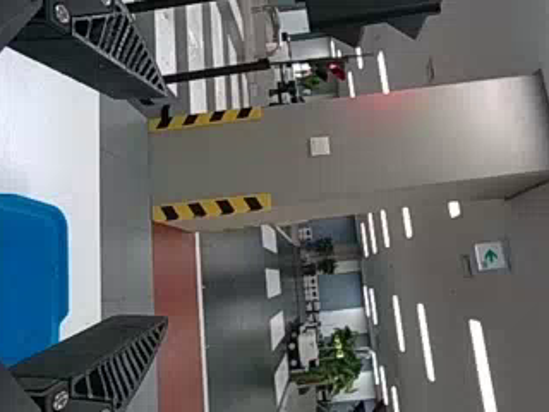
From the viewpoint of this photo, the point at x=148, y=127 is 2.7 meters away.
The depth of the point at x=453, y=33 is 3.6 meters.
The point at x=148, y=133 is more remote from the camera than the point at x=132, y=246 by 0.4 meters.
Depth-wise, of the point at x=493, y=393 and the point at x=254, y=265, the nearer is the point at x=493, y=393.
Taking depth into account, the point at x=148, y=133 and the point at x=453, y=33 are 3.1 meters apart.
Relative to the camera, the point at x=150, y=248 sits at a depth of 2.5 meters.
